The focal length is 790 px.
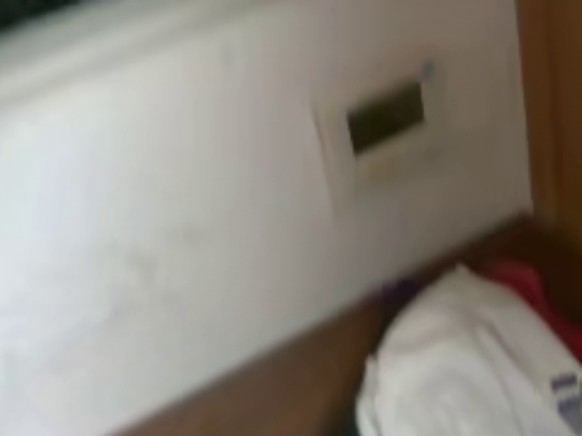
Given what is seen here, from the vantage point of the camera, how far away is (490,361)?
2.339 ft

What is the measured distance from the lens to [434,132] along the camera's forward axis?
786 millimetres

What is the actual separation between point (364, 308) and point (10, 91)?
0.435 meters

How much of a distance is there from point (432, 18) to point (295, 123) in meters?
0.160

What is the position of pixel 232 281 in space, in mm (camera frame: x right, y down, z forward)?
(-54, 58, 763)

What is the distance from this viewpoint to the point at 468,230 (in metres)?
0.892

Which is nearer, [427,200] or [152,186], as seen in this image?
[152,186]

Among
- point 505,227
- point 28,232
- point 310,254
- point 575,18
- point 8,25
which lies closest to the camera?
point 8,25

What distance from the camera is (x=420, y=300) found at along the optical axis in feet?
2.507

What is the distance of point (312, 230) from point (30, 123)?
29.7 cm

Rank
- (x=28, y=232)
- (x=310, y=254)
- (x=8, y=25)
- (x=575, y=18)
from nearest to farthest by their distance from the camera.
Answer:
(x=8, y=25) → (x=28, y=232) → (x=575, y=18) → (x=310, y=254)

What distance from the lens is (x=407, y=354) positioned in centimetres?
73.6

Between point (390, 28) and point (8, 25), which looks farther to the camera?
point (390, 28)

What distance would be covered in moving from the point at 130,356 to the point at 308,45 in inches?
12.92

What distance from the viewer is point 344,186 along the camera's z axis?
0.766m

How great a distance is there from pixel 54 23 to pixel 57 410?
1.161 feet

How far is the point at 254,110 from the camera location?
66.9cm

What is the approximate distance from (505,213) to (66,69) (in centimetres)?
53.8

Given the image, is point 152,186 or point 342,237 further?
point 342,237

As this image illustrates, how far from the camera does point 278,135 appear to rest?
0.696 metres

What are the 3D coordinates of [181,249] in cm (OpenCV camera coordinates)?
(-9.5, 2.6, 71.1)

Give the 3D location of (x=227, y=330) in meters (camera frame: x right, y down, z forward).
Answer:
(-0.060, 0.107, 0.794)

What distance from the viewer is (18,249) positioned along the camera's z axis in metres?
0.636
